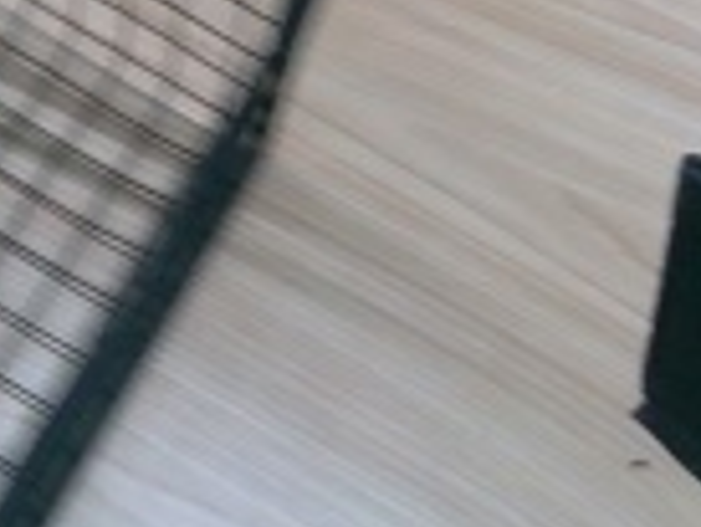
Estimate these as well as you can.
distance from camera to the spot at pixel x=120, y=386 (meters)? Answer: roughly 0.218 meters
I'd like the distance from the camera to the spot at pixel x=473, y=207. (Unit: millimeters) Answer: roughly 253 millimeters
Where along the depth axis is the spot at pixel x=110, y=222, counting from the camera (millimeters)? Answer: roughly 231 millimeters
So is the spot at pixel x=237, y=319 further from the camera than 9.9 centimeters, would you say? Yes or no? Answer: yes
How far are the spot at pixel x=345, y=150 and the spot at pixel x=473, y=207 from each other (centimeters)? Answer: roughly 3.0 centimeters
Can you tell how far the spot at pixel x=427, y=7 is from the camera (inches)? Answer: roughly 10.8 inches
